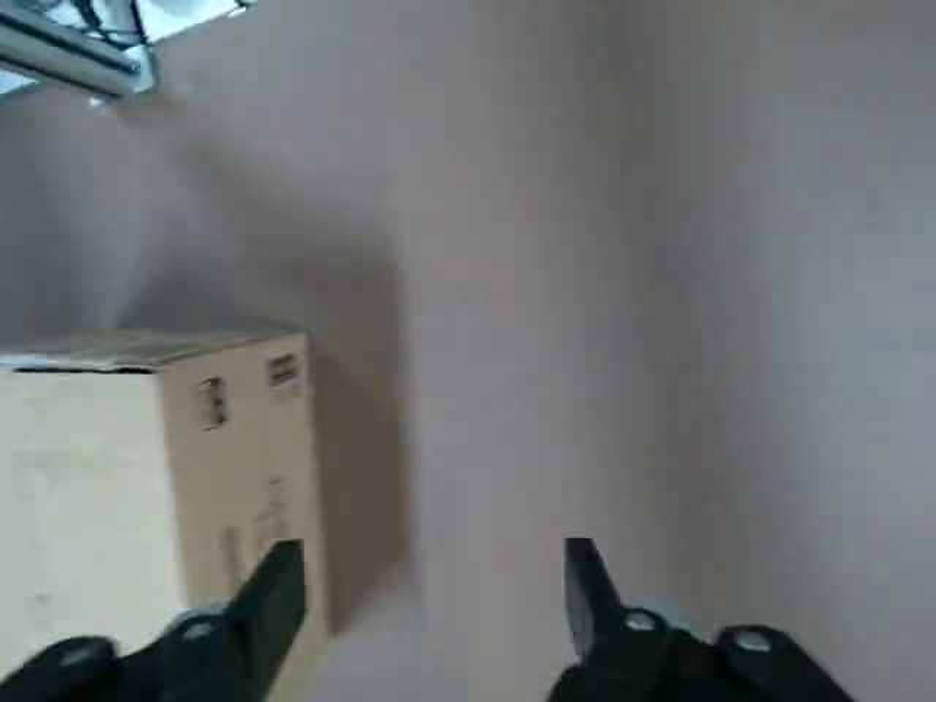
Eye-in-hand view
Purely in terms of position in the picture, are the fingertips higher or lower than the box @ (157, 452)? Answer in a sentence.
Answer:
In the picture, the fingertips appear lower than the box @ (157, 452).
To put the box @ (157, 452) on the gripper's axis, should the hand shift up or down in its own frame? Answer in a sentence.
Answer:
In the gripper's frame, pointing straight at the box @ (157, 452) requires the gripper to move down.
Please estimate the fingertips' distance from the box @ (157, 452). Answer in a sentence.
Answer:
Distance from the claw tips to the box @ (157, 452) is estimated at 303 millimetres.
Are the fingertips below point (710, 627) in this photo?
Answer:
No.
